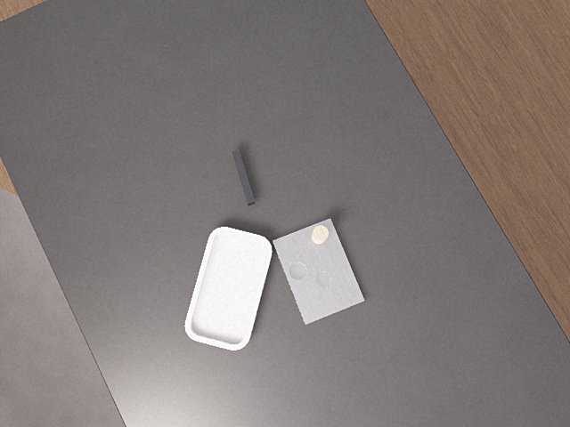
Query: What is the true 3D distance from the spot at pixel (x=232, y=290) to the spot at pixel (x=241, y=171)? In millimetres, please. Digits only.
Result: 158
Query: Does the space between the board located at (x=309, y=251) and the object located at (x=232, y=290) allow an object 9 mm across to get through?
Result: no
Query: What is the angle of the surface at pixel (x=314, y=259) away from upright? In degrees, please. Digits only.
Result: 90
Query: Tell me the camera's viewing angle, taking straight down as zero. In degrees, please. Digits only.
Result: 10
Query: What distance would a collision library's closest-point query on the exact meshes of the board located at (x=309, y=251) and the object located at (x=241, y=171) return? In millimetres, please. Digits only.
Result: 56
